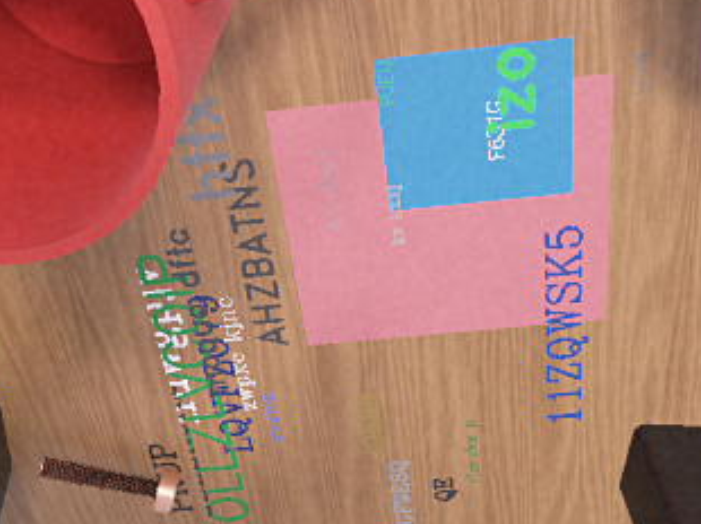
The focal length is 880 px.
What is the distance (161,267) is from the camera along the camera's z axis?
282mm

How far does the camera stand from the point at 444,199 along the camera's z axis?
10.54 inches

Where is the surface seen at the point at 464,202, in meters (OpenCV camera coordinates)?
(0.035, -0.018, 0.268)

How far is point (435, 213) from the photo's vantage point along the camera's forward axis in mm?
270

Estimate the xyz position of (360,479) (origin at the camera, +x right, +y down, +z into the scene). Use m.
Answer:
(0.004, 0.081, 0.333)

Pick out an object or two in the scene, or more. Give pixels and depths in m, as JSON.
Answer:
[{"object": "mug", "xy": [7, 19], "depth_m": 0.230}, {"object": "bolt", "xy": [114, 479], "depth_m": 0.321}]

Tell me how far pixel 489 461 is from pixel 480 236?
0.097 m

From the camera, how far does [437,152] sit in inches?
10.20

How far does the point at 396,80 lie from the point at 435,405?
0.400 ft

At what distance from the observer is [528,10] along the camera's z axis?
23.6cm

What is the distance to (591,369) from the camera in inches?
11.93

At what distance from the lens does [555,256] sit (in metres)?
0.278

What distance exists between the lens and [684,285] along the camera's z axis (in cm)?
28.4
